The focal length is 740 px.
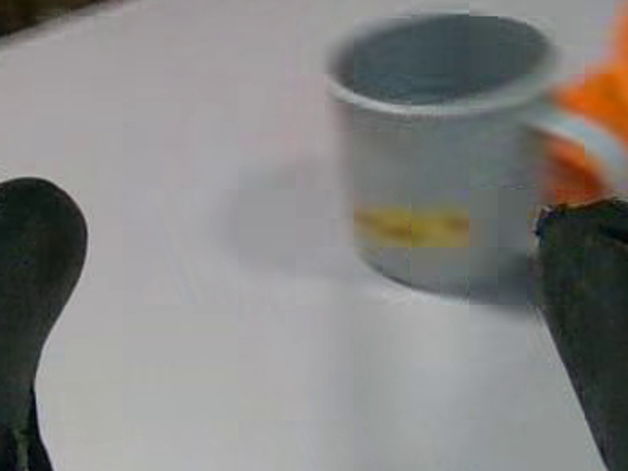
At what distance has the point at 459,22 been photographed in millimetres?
292

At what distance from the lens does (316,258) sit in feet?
1.038

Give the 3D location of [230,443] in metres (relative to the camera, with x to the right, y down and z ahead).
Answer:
(-0.028, 0.068, 0.251)

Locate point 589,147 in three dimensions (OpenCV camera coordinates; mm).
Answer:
(85, -28, 236)

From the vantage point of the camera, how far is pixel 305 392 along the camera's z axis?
0.264 metres

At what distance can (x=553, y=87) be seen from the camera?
0.247m

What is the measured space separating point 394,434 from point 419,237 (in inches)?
2.67

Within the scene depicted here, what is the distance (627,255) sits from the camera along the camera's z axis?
0.272ft

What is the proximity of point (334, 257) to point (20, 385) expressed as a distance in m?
0.240

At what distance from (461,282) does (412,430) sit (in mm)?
60

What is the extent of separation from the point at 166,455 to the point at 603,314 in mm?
191

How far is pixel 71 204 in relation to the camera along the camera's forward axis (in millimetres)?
100

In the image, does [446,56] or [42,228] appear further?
[446,56]

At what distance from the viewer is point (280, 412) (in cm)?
25.9

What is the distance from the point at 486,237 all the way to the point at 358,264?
0.062 m

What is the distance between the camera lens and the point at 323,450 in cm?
24.5

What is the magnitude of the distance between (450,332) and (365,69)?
4.23 inches

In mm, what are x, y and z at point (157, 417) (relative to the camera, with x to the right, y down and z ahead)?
(-55, 64, 262)

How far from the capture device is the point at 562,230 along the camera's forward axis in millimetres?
98

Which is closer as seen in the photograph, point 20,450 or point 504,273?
point 20,450
